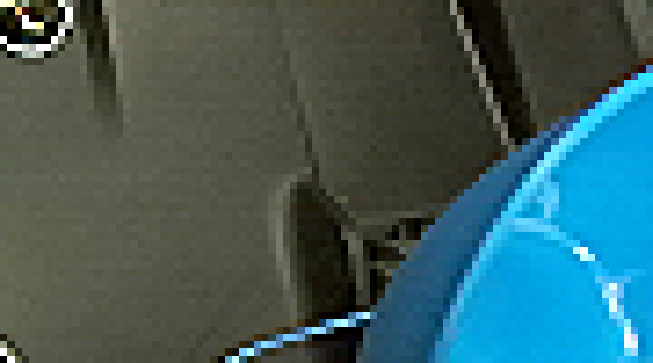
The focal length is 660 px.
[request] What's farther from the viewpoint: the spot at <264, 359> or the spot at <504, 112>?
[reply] the spot at <504, 112>
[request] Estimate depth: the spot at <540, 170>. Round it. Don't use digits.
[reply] five inches
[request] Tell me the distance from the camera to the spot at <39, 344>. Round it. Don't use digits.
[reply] fourteen inches
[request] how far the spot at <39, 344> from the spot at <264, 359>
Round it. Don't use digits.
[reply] five inches
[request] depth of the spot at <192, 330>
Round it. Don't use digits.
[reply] sixteen inches
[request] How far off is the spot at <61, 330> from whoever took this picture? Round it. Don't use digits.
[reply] fifteen inches
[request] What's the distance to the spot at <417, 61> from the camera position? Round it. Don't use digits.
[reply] twenty-two inches
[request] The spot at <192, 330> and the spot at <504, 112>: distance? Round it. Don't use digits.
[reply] twelve inches
